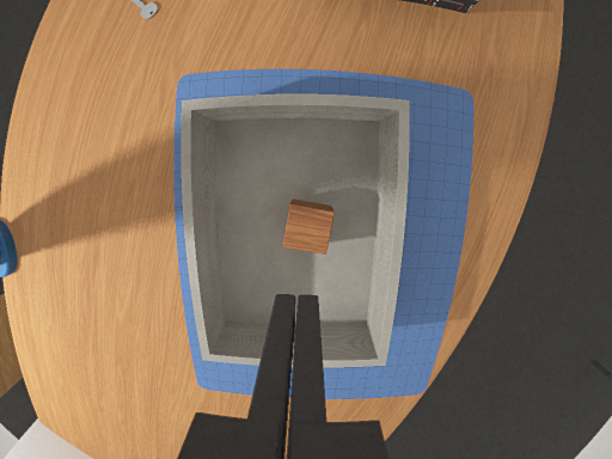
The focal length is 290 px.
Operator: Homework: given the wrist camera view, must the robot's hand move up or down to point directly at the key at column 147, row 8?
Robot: up
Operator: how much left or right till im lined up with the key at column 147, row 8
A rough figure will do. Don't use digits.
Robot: left by one hundred sixty-eight millimetres
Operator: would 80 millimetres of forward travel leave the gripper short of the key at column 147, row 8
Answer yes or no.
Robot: yes
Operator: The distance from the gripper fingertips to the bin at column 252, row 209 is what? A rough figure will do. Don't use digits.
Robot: one hundred sixty-four millimetres
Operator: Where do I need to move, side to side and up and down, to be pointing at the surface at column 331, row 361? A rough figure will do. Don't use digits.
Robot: right by twenty-five millimetres, down by one hundred six millimetres
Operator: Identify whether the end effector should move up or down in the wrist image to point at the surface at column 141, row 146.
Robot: up
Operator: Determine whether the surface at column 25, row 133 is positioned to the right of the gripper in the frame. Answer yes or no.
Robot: no
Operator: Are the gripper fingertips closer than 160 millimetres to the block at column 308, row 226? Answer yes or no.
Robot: yes
